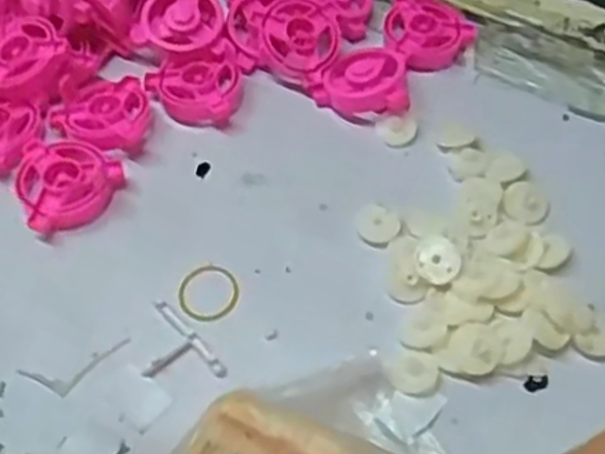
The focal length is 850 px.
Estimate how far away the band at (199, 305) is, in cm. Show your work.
Endpoints: (176, 293), (240, 292)
True span ≈ 3.1 cm
Span in pixels = √((240 - 176)² + (293 - 292)²) = 64 px
Depth = focal length × true span / span in pixels = 850 × 3.1 / 64 = 41.2 cm
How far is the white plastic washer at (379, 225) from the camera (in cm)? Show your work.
Endpoints: (355, 225), (402, 225)
True span ≈ 2.4 cm
Span in pixels = 402 - 355 = 47 px
Depth = focal length × true span / span in pixels = 850 × 2.4 / 47 = 43.4 cm
